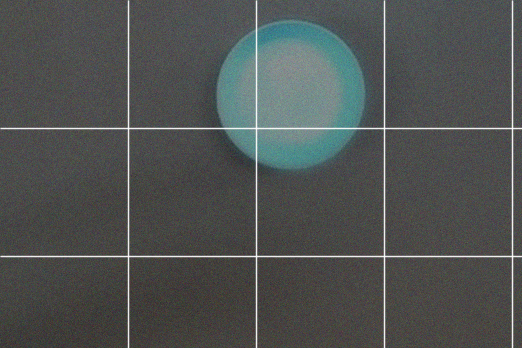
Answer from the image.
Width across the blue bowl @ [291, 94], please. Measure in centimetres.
Approx. 12.5 cm
